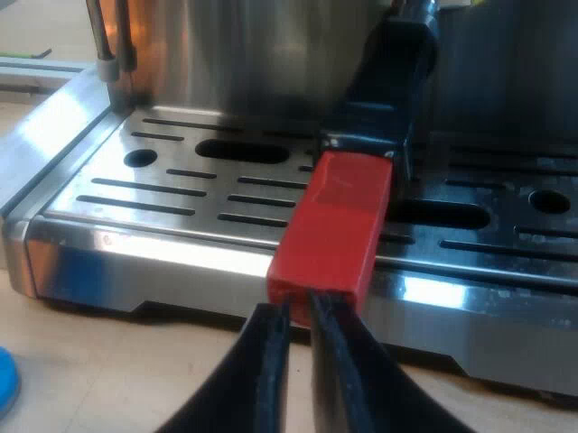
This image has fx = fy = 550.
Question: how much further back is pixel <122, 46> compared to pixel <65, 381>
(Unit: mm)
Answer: about 45 millimeters

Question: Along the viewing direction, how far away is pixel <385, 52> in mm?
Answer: about 189 millimeters

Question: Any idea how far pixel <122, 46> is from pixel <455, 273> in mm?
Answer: about 236 millimeters

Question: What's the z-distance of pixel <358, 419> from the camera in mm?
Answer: about 72 millimeters

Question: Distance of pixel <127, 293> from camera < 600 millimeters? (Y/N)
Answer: Y

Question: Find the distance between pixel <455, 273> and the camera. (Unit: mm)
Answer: about 237 millimeters

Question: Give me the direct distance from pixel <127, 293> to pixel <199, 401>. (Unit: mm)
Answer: about 213 millimeters

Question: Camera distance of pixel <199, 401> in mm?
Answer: about 77 millimeters

